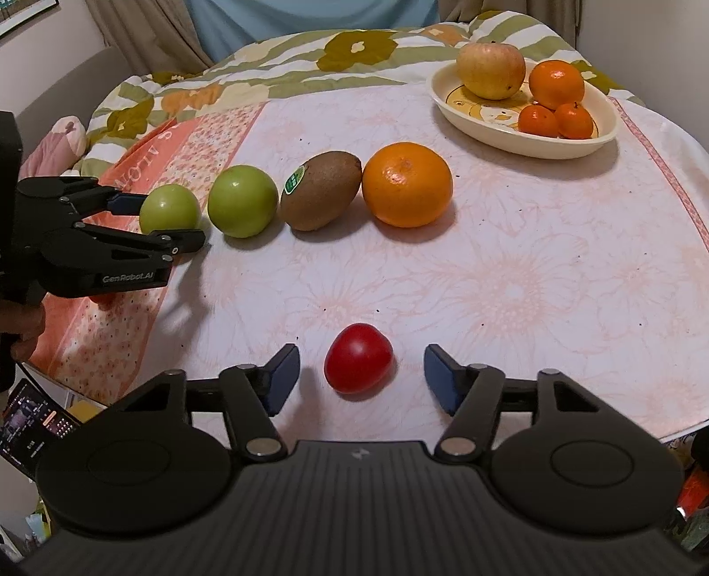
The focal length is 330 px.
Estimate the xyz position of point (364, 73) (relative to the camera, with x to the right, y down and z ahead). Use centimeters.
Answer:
(1.4, -53.6, 77.0)

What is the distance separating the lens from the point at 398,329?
17.8cm

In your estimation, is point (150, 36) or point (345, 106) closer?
point (345, 106)

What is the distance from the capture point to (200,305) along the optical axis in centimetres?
21.2

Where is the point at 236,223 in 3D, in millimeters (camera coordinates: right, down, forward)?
(-85, -35, 216)

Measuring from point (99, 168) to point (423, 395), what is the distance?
1.055m

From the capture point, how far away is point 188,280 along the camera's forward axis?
0.747 feet

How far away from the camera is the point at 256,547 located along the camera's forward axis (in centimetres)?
3.2

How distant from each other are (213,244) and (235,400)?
0.650ft

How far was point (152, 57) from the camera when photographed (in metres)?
1.116

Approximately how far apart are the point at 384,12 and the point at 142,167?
53.97 inches

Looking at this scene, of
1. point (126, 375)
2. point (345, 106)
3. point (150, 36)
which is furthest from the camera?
point (150, 36)

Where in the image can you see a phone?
(35, 427)

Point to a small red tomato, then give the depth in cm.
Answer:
(359, 363), 14.9 cm

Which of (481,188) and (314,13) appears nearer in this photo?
(481,188)

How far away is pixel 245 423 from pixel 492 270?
16.6 centimetres

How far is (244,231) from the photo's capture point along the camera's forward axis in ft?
0.732

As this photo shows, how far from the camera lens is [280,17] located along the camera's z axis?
115.7 cm

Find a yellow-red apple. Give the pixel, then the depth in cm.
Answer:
(491, 68), 25.3 cm

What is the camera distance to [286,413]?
160 millimetres

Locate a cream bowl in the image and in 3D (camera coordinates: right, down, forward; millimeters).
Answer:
(550, 144), at (142, -96, 203)

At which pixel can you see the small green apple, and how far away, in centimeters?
(169, 208), 21.8 centimeters
